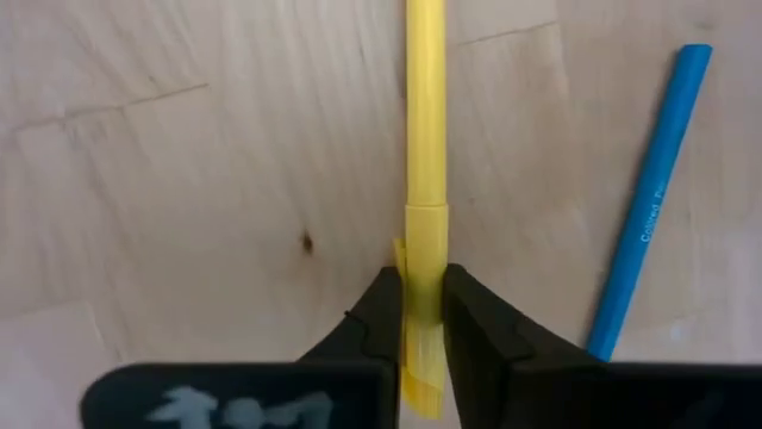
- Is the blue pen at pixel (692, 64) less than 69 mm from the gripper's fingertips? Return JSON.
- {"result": false}
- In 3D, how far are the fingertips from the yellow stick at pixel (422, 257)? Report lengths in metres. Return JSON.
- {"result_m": 0.015}
